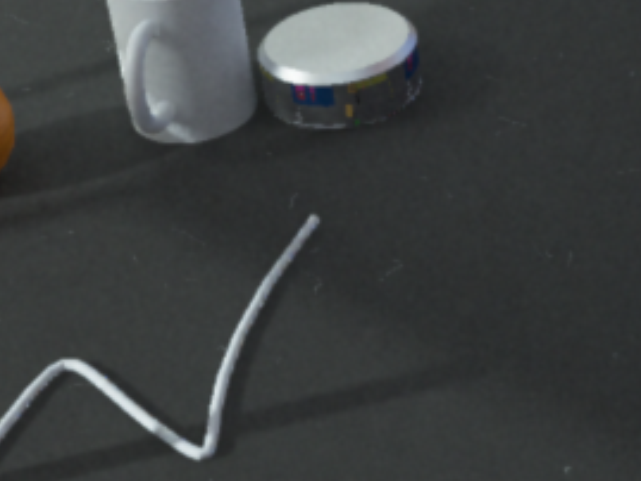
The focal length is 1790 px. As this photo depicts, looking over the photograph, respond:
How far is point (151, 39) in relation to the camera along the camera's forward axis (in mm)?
894

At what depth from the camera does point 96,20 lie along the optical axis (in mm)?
1074

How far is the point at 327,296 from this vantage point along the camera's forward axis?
0.816m

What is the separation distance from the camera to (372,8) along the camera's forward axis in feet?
3.170

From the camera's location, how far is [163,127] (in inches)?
36.08
